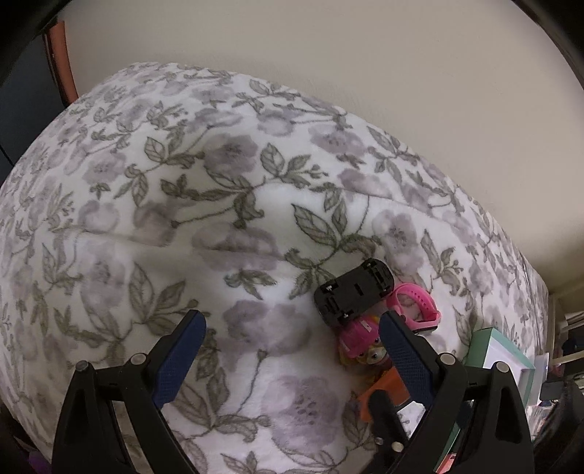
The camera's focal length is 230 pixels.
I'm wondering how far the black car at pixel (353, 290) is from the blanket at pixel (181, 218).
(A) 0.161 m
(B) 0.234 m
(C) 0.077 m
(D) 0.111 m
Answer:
A
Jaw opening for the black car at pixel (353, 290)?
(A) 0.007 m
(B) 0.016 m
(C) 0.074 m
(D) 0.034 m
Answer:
D
